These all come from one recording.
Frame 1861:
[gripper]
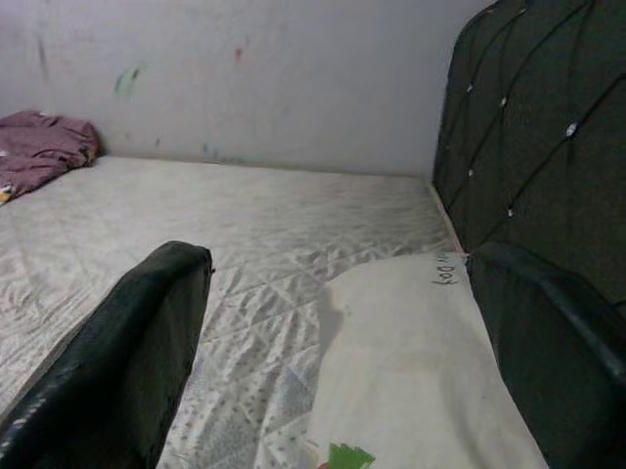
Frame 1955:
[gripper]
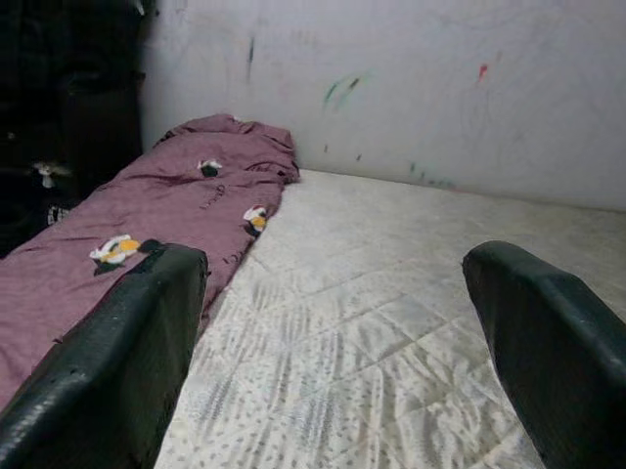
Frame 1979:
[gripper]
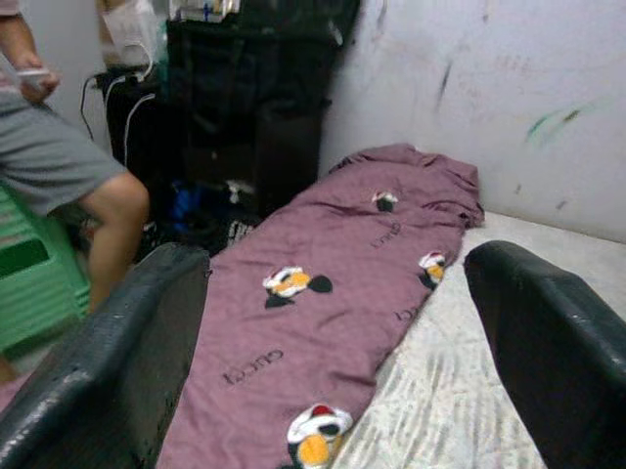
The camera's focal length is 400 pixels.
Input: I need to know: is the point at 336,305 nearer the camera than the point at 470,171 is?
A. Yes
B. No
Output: A.
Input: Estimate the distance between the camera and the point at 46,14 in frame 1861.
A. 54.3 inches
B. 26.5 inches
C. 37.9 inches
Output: A.
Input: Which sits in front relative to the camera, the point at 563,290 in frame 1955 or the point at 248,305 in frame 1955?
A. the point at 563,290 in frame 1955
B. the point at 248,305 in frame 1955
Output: A.
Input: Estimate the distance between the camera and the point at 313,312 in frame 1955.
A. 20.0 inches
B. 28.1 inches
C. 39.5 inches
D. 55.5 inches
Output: B.
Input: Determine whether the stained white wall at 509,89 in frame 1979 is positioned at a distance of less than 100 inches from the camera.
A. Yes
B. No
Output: A.
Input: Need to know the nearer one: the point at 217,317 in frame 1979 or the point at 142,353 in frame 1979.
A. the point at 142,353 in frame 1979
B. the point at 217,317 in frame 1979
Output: A.
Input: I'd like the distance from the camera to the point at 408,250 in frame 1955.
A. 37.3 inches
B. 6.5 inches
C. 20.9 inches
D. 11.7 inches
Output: A.
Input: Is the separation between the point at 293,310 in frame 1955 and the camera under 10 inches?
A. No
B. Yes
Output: A.
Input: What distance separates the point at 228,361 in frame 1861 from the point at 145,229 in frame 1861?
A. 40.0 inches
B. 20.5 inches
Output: B.
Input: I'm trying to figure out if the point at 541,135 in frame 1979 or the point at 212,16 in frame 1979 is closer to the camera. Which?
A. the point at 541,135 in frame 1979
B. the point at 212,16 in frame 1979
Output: A.
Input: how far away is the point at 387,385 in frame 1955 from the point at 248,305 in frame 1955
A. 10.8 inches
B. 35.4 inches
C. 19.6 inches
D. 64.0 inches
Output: A.
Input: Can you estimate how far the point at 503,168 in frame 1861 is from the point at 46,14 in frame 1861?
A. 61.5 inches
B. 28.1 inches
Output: A.
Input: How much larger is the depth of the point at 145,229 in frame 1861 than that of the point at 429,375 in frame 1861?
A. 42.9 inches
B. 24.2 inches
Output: B.
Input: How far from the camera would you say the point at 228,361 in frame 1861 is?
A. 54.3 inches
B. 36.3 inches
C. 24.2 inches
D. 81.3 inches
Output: C.
